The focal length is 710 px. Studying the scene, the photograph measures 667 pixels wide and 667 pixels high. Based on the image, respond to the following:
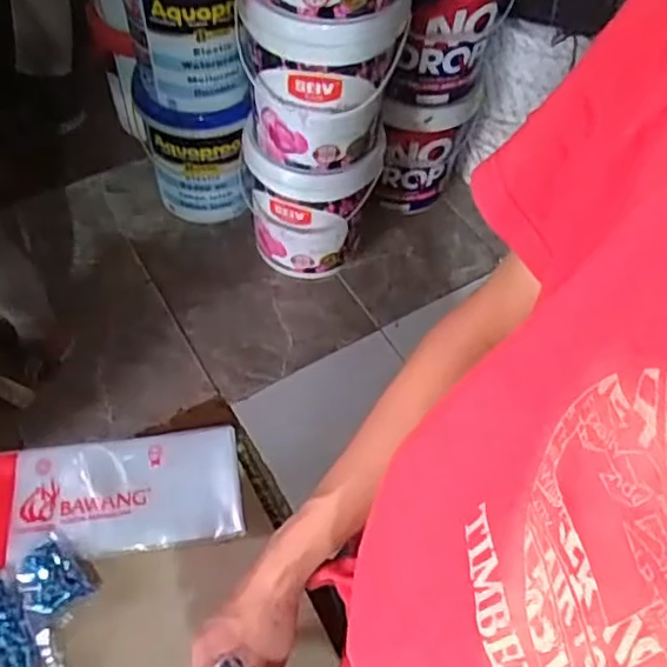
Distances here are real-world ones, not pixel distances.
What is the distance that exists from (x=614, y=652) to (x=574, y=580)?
0.028 m

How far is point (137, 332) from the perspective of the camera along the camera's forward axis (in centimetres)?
164.6

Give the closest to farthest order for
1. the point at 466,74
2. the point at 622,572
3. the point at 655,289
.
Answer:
1. the point at 655,289
2. the point at 622,572
3. the point at 466,74

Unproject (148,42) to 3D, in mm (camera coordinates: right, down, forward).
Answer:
(-380, -599, 1403)

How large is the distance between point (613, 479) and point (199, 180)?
1.573 metres

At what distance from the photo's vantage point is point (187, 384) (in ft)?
5.386

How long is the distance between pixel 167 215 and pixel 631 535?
5.708 ft

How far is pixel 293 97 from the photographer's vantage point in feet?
4.243

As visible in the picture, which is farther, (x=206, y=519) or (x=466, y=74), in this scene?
(x=466, y=74)

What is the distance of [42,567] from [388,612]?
360mm

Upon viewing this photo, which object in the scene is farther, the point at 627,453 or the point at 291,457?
the point at 291,457

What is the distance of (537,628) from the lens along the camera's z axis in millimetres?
302

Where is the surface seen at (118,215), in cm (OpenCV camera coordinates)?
(-56.5, -31.2, 182.9)

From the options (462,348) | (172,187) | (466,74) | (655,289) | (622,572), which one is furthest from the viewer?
(172,187)

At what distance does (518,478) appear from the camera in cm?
31.6

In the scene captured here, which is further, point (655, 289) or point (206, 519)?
point (206, 519)

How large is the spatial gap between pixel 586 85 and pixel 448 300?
1511 mm

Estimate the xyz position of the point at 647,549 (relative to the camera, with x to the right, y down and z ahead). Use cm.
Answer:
(10.6, 7.2, 25.1)

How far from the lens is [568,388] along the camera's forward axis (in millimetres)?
282

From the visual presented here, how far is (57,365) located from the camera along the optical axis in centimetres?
155.1

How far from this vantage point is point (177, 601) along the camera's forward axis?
641mm

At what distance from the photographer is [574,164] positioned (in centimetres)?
32.6

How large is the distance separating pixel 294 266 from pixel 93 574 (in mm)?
1166
